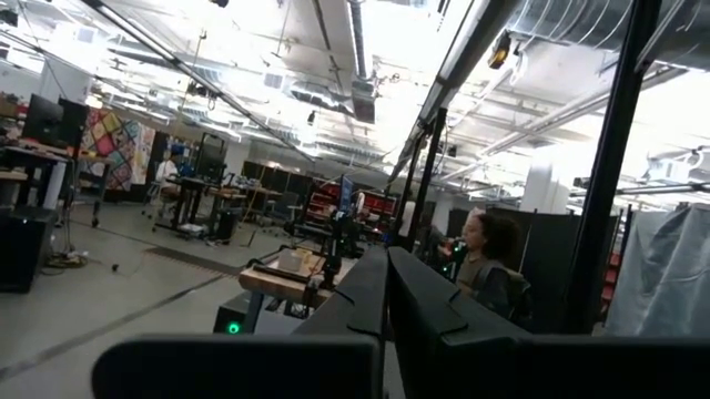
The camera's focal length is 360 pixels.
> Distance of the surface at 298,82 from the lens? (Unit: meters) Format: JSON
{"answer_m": 5.118}
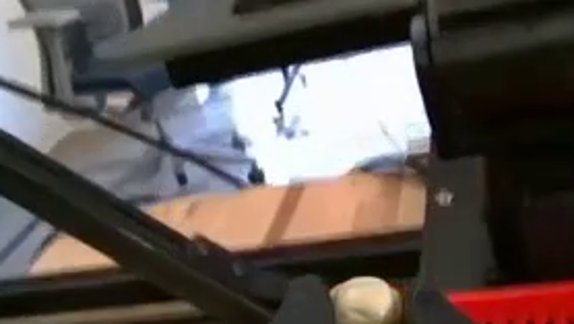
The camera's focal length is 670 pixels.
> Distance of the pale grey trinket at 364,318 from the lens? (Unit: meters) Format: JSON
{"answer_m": 0.095}
